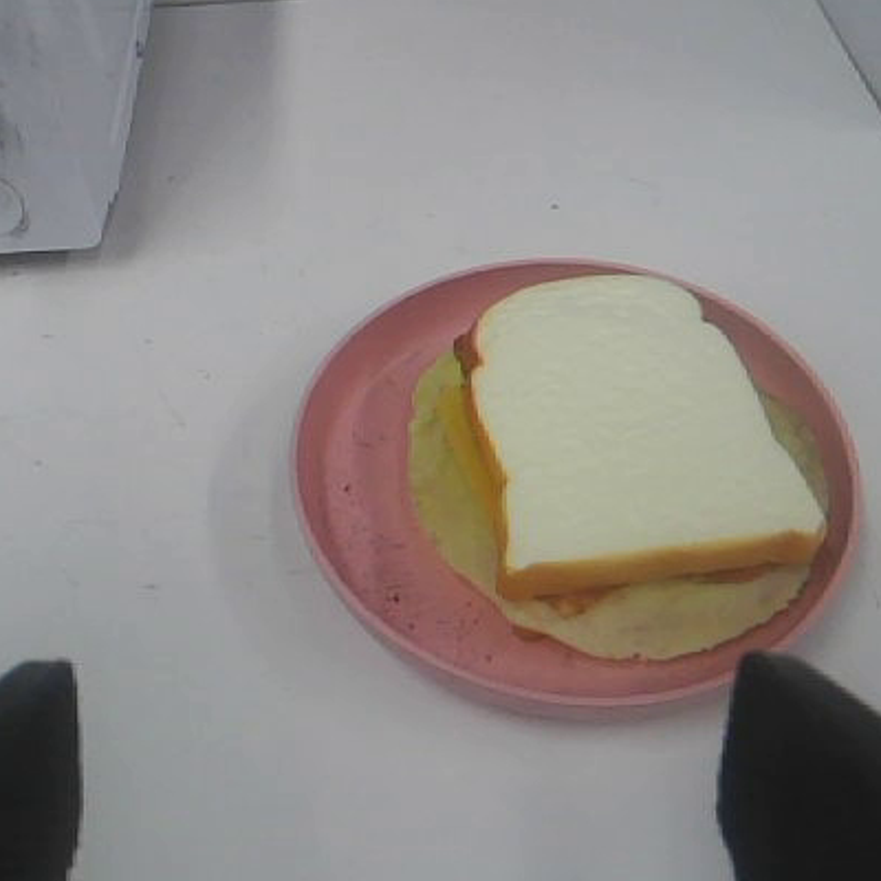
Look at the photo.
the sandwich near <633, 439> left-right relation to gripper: right
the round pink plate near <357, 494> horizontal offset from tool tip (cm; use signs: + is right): -1
